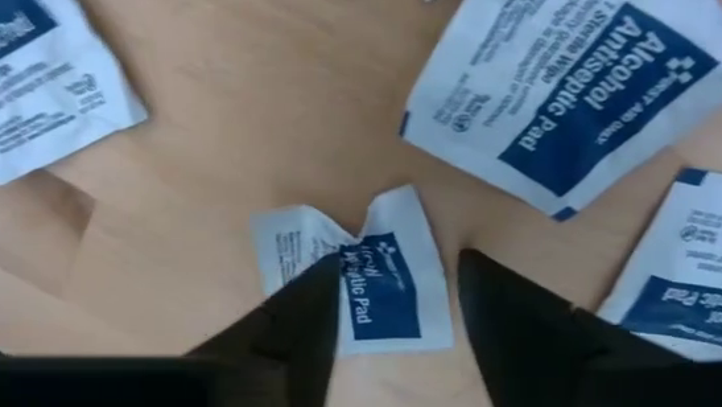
<question>Checking: how far is the surface at (178,183) from the small alcohol pad packet at (375,279)?
A) 5.5 cm
B) 3.3 cm</question>
<answer>A</answer>
<question>I'd like to know the distance between the surface at (661,4) and the surface at (262,139).
A) 2.3 cm
B) 7.8 cm
C) 4.2 cm
D) 1.2 cm</question>
<answer>B</answer>
<question>If you measured straight from the surface at (246,139) to the surface at (296,23) with a ruler, what would you get?
A) 1.5 cm
B) 5.4 cm
C) 0.8 cm
D) 2.8 cm</question>
<answer>D</answer>
